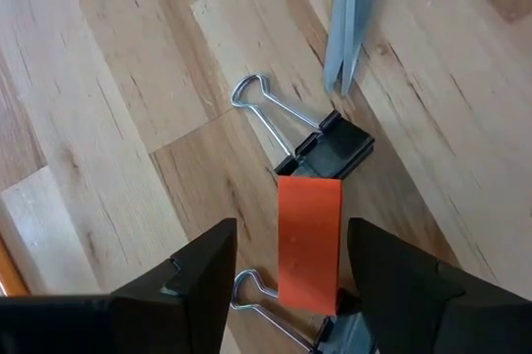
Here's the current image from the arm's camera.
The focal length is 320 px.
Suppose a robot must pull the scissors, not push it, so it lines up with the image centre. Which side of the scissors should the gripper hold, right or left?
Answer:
left
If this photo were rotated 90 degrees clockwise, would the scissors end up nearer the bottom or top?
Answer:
bottom
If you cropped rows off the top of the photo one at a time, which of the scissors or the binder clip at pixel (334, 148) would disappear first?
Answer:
the scissors
